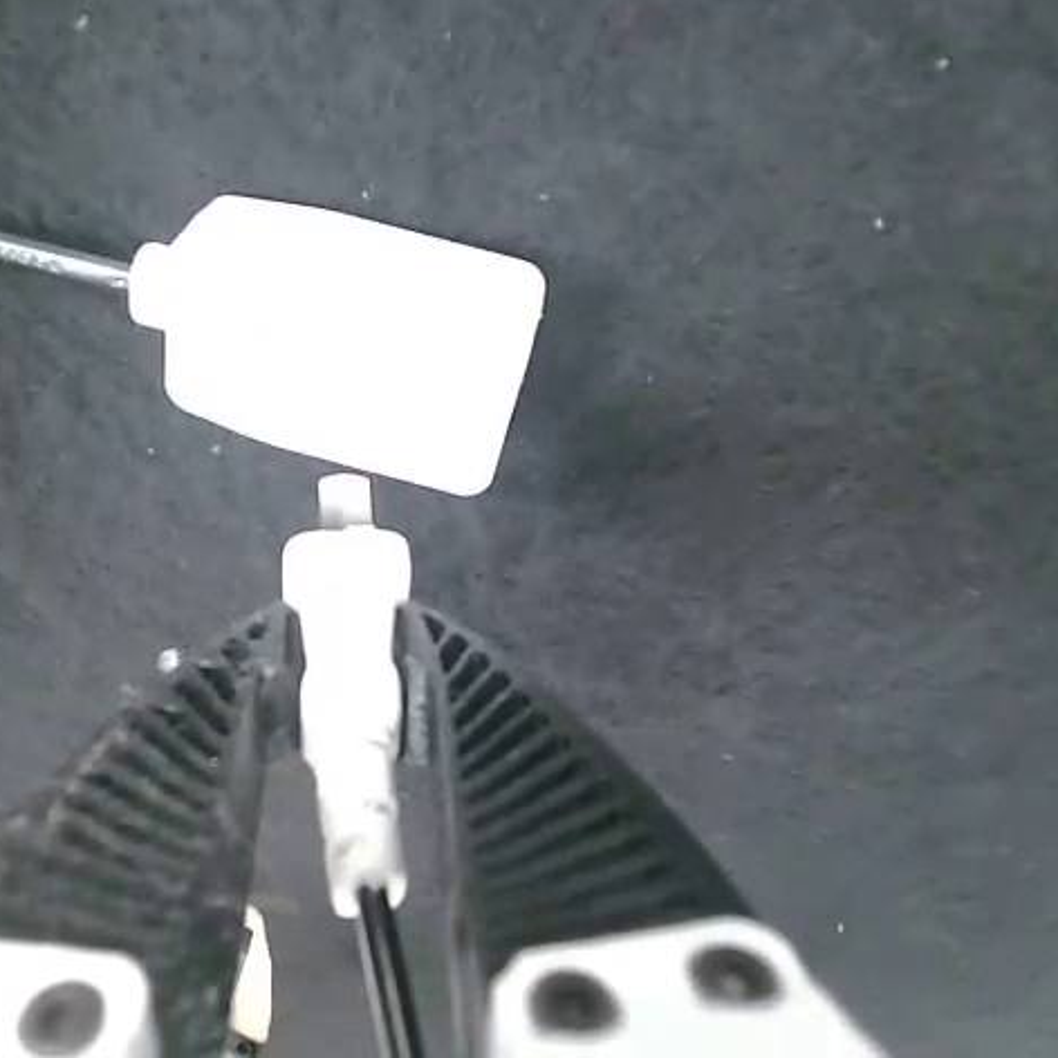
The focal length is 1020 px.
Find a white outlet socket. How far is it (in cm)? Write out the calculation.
Location: (344, 344)
Edges: (129, 283), (522, 386)
Size in the image = √((522 - 129)² + (386 - 283)²) = 406 px
Actual size ≈ 5.6 cm
Distance = focal length × actual size / size in the image = 1020 × 5.6 / 406 = 14.1 cm
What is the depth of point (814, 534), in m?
0.162
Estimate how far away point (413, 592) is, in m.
0.180
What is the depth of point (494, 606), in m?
0.181
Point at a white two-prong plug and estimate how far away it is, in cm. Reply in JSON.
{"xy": [344, 570], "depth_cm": 13.2}
